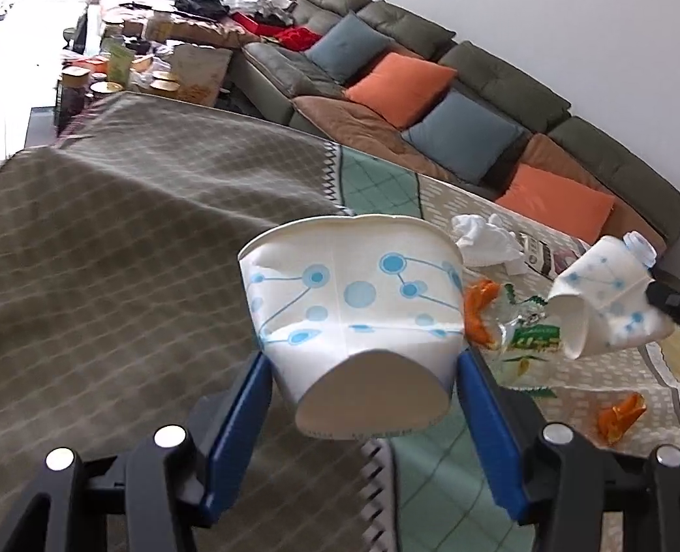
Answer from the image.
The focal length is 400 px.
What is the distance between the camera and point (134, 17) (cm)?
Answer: 143.2
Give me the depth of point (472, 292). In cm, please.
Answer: 27.8
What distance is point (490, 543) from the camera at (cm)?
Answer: 14.8
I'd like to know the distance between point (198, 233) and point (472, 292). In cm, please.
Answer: 18.9
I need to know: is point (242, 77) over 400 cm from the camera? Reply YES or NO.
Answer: NO
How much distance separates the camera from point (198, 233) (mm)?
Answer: 202
